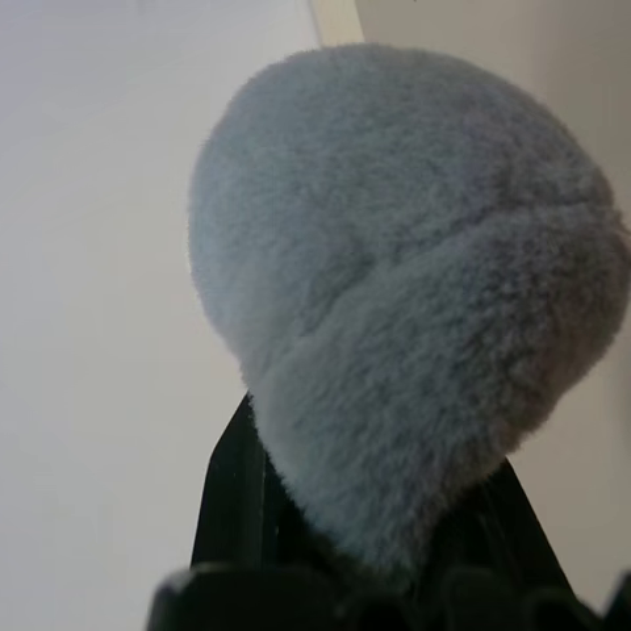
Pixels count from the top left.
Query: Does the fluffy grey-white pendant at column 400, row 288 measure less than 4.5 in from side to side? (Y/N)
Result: Y
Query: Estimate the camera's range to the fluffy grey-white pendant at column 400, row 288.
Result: 5.7 cm
